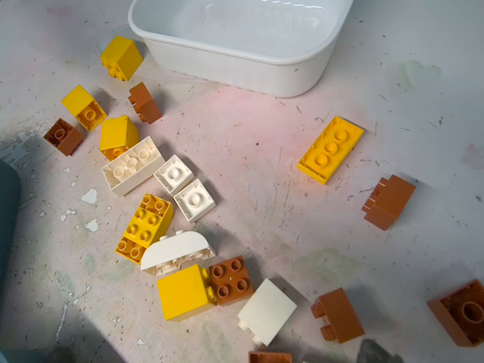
How much reach is still needed along the approach axis to get level with the heart at pixel 422,75? Report lengths in centimeters.
26.1 centimetres
Does the heart at pixel 422,75 lie left or right of the jaws?
Right
Looking at the wrist feed, should the fingers be moved up or down to point at the white container at pixel 238,10?
Up
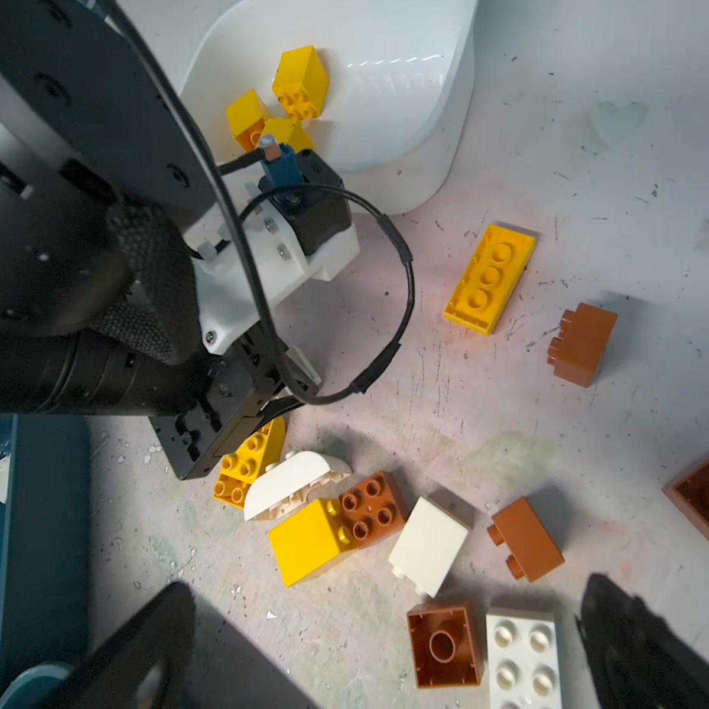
How much reach is still needed along the approach axis to get level with the yellow lego at pixel 483,293? Report lengths in centimeters.
18.4 centimetres
Does the white container at pixel 396,48 lie left or right of the jaws?
Right
Looking at the wrist feed, should the fingers be moved up or down to point at the yellow lego at pixel 483,293?
Up
